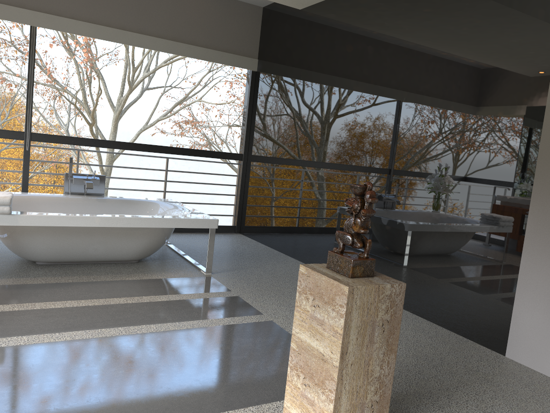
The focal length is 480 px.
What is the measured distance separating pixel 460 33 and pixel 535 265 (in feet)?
5.71

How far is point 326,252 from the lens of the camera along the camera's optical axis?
479 cm

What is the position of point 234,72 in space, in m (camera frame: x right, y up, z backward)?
(-0.72, 2.29, -8.47)

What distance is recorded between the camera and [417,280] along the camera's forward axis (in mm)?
3757

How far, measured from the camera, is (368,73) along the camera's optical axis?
4.36m

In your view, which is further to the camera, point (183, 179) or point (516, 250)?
point (183, 179)

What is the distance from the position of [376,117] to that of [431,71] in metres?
0.67

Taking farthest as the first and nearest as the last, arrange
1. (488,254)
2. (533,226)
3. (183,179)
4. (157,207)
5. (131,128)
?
(183,179) → (131,128) → (157,207) → (488,254) → (533,226)

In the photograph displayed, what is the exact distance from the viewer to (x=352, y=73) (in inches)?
179

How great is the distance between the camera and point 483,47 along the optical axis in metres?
3.32

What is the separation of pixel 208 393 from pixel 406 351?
1.37 metres

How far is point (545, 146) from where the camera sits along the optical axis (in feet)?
9.55

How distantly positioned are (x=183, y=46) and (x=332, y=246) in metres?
3.04

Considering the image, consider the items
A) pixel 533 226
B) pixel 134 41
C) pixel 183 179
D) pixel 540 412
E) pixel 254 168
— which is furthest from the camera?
pixel 183 179

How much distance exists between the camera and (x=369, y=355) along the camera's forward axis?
1816 millimetres

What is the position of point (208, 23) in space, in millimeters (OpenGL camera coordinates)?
(-819, 2198, -5877)

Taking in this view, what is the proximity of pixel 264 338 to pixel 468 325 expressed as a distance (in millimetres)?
1469

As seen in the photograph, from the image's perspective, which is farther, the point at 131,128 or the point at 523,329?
the point at 131,128

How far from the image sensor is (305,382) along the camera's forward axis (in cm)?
192

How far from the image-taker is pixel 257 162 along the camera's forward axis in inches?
243

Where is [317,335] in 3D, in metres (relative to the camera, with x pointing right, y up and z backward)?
(0.17, -0.52, -1.87)

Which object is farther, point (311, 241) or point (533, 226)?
point (311, 241)

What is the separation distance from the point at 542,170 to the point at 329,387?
204 cm
